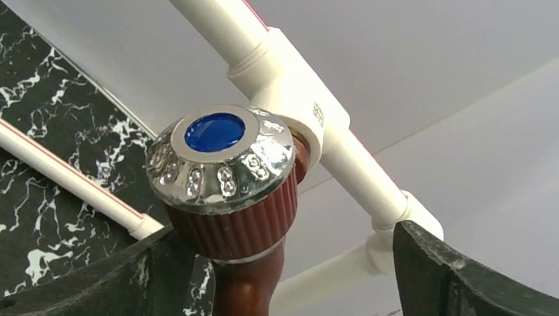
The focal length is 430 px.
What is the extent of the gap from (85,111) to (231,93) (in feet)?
0.686

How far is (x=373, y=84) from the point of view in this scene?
2.143 feet

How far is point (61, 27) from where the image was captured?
0.652 meters

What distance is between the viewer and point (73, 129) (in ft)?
1.971

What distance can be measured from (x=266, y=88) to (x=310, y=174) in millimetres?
574

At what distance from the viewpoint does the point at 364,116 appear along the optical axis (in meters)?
0.685

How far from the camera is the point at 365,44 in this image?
0.622 m

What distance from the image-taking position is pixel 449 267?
0.093 metres

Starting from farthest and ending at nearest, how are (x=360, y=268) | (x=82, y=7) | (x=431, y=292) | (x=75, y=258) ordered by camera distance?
(x=82, y=7) → (x=75, y=258) → (x=360, y=268) → (x=431, y=292)

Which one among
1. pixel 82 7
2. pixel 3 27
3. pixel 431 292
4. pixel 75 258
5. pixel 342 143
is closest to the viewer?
pixel 431 292

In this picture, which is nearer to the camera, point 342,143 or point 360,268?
point 342,143

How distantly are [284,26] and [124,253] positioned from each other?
1.821 feet

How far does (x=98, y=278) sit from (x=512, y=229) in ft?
1.456

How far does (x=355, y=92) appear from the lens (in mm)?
666

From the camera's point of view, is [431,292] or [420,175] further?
[420,175]

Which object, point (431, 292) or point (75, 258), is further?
point (75, 258)

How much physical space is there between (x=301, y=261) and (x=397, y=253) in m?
0.521

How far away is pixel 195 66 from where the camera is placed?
67.3cm

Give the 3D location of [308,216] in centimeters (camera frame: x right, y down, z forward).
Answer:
(5.0, 9.8, 72.0)

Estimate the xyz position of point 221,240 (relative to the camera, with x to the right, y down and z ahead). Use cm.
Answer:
(-1.4, 2.1, 11.0)

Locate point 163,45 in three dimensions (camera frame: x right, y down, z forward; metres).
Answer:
(-0.168, -0.164, 0.658)

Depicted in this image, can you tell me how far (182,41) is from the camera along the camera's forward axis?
0.651 m

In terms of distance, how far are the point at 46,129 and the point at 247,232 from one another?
540mm
